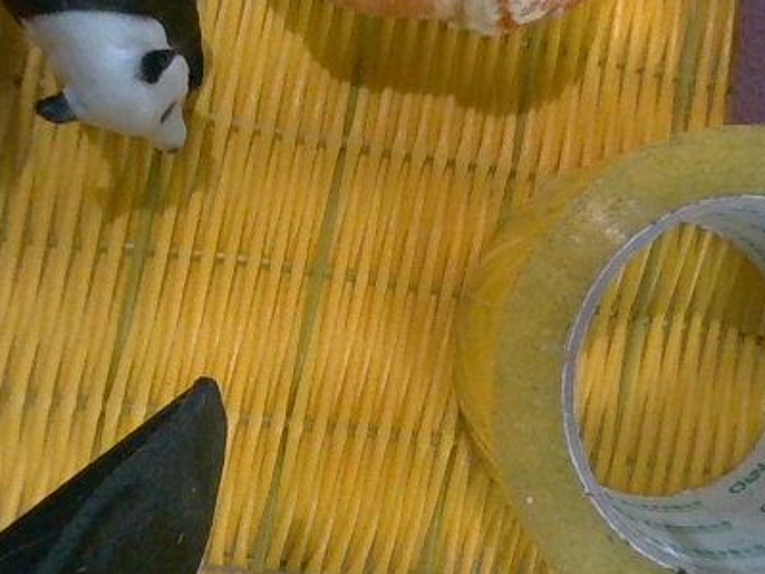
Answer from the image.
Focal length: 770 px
I need the approach-axis distance from the fingertips to the tape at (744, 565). Give it in millimetres. Digits only. -> 30
lateral offset of the yellow basket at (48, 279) from the gripper fingers? Give it in millimetres. Digits only. Count right as positive. -> -109
Right or left: which way to slide the gripper toward the tape? -> right
how far forward along the tool axis is the yellow basket relative to the finger tips
Give it in millimetres. Digits only. -> 81
